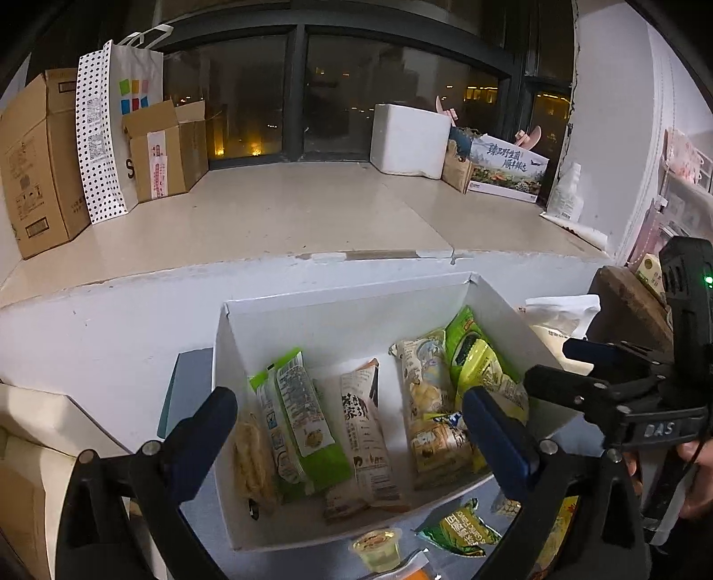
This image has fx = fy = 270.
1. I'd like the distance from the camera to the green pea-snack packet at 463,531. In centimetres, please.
16.6 centimetres
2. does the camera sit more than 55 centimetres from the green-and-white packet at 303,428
no
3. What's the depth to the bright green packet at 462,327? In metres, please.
0.322 metres
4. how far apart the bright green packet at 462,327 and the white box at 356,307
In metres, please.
0.140 metres
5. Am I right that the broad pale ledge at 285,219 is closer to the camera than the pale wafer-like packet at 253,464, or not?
no
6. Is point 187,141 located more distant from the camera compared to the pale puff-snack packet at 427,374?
yes
